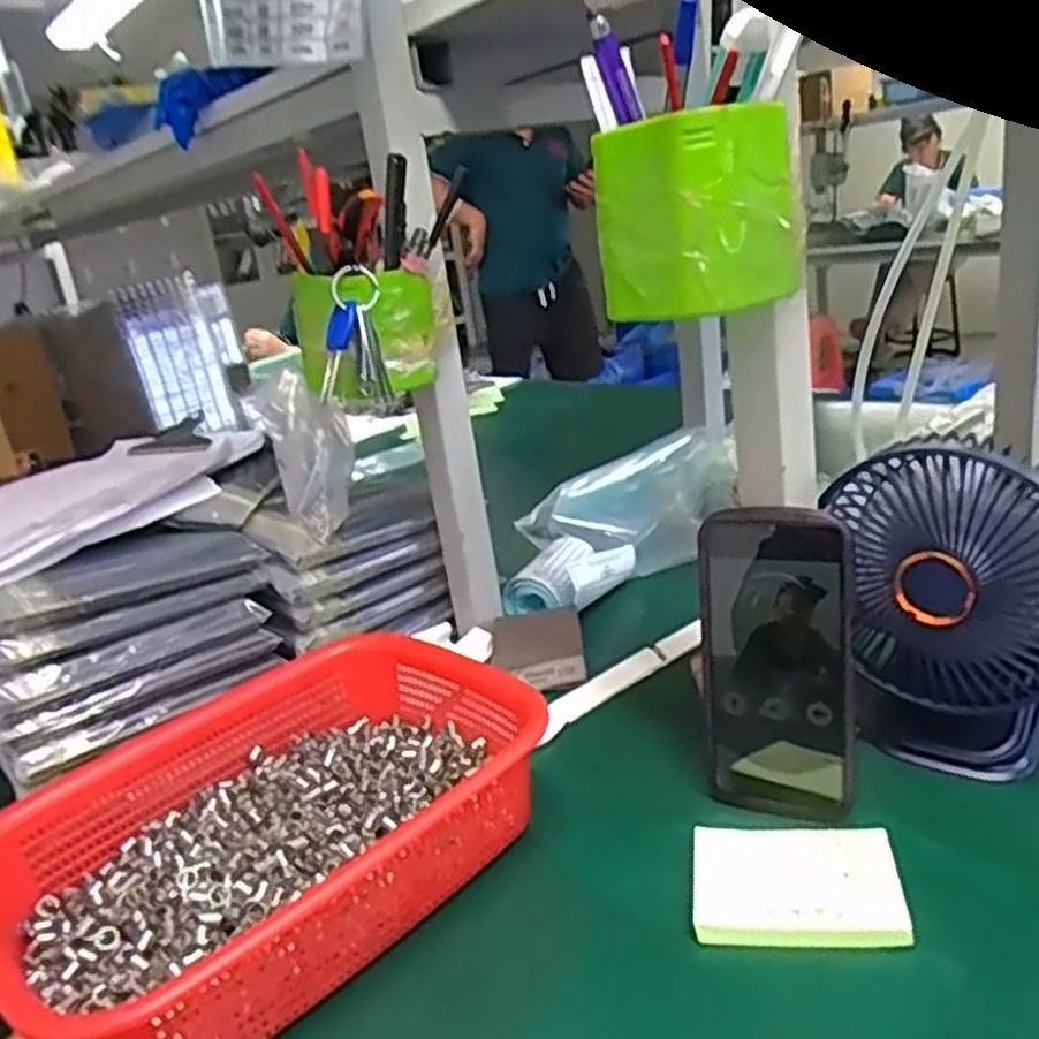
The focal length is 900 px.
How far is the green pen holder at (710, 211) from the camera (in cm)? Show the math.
Edges: (696, 108), (696, 318)
Physical span ≈ 9.4 cm
Apparent span = 318 - 108 = 210 px
Distance from the camera = focal length * physical span / apparent span = 900 * 9.4 / 210 = 40.3 cm
